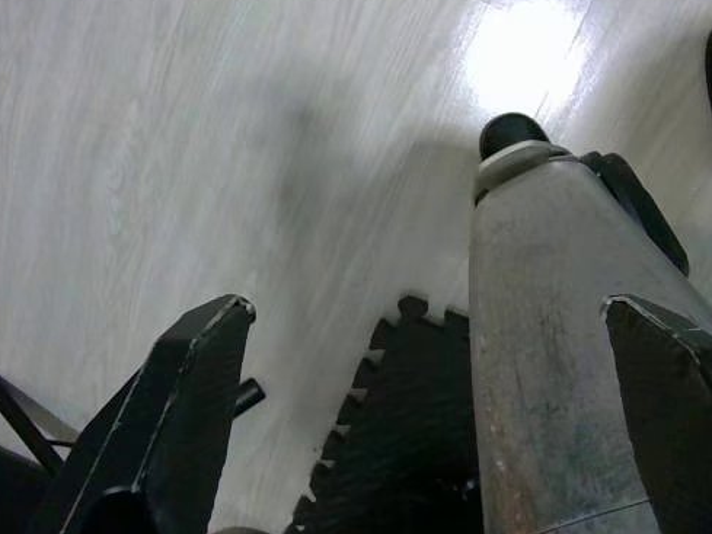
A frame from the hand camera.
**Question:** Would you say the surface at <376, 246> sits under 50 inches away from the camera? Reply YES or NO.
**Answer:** YES

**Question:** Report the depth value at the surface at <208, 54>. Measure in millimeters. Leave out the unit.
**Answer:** 593

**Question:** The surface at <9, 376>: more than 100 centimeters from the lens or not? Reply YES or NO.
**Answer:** NO

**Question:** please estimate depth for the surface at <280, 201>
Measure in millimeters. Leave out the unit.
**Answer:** 621

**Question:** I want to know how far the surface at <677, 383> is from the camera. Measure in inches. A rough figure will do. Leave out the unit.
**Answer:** 3

